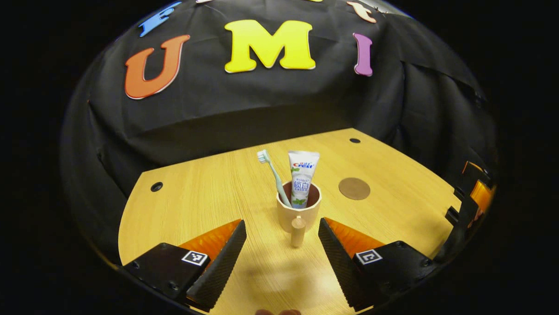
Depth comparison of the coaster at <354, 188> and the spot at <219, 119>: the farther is the spot at <219, 119>.
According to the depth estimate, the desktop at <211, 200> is 31.7 centimetres from the camera.
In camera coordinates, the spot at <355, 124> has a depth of 71.4 centimetres.
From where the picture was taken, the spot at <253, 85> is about 47.4 centimetres away.
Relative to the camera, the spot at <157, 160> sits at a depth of 45.1 centimetres.
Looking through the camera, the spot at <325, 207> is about 28.9 centimetres away.
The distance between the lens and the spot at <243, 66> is 42.8 centimetres.
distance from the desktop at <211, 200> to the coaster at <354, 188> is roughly 35.8 centimetres
